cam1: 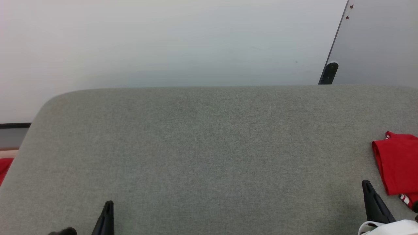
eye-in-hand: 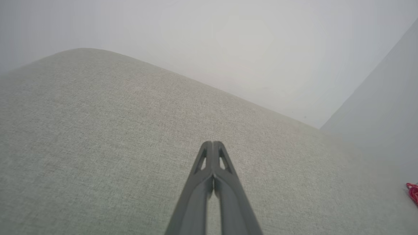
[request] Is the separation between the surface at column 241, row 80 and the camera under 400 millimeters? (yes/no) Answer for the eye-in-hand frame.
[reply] no
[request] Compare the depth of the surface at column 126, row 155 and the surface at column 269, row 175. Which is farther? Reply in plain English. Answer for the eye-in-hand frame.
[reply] Looking at the surface at column 126, row 155 and the surface at column 269, row 175, the one further back is the surface at column 269, row 175.
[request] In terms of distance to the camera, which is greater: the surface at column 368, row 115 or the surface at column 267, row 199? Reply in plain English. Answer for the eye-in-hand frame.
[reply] Seen from the camera, of the surface at column 368, row 115 and the surface at column 267, row 199 the further one is the surface at column 368, row 115.
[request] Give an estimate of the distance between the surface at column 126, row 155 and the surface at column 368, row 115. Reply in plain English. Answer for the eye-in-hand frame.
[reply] The distance from the surface at column 126, row 155 to the surface at column 368, row 115 is 883 millimeters.
